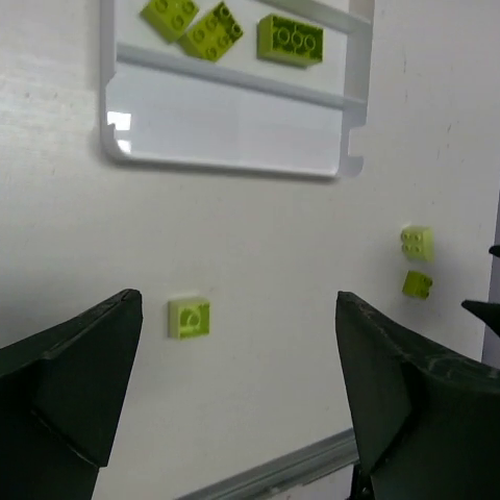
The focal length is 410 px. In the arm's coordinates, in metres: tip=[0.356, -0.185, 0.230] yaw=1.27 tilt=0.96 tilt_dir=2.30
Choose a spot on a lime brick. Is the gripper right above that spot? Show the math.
Lime brick: pixel (170, 16)
Where the gripper would land: (85, 251)
Error right in the picture ≈ 0.062 m
Error up in the picture ≈ 0.182 m
Picture right, in the arm's axes = (cos(yaw), sin(yaw)) = (cos(1.27), sin(1.27)) = (0.296, 0.955)
Picture up, in the arm's axes = (-sin(yaw), cos(yaw)) = (-0.955, 0.296)
Move = error right * picture right + error up * picture up = 0.062 * (0.296, 0.955) + 0.182 * (-0.955, 0.296) = (-0.155, 0.113) m
Target = tip + move = (0.356, -0.185) + (-0.155, 0.113) = (0.201, -0.072) m
Length of the move = sqrt((-0.155)^2 + 0.113^2) = 0.192 m
Lined up (within 0.02 m)? 0.192 >= 0.02, so no
